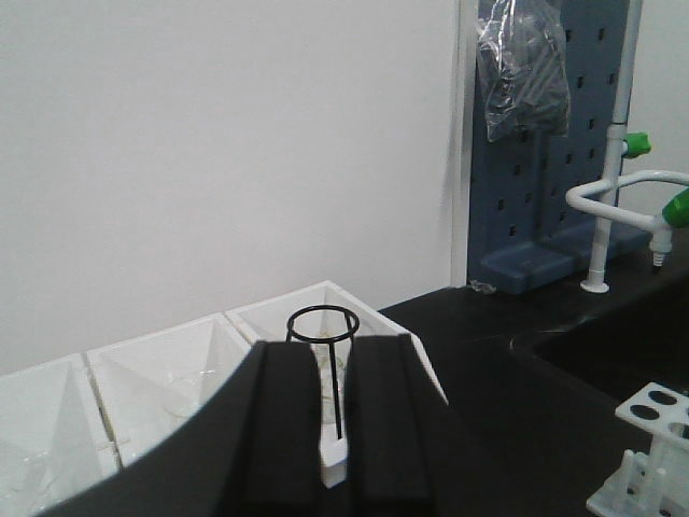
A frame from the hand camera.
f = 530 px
The additional distance from the camera to the spot at pixel <647, 108>, beyond the spot at pixel <354, 375>, is 1046 mm.
The additional distance from the camera to the spot at pixel <315, 176>, beyond the spot at pixel <90, 355>, is 169 mm.
The additional distance from the camera to the spot at pixel <680, 129>, beyond the spot at pixel <292, 297>, is 522 mm.
